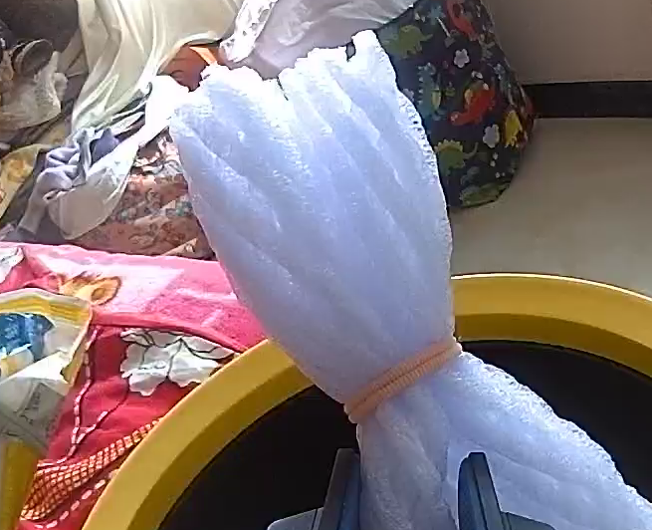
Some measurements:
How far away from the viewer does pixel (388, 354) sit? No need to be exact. 4 inches.
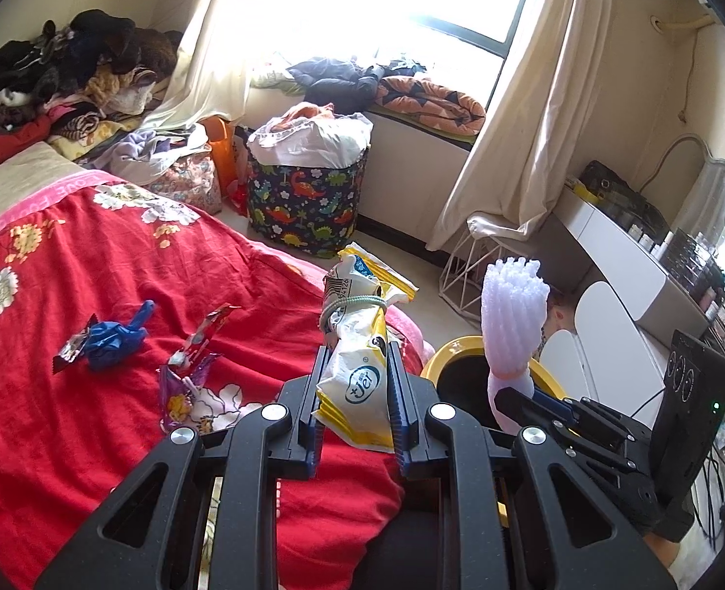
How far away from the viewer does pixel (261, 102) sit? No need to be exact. 53 inches.
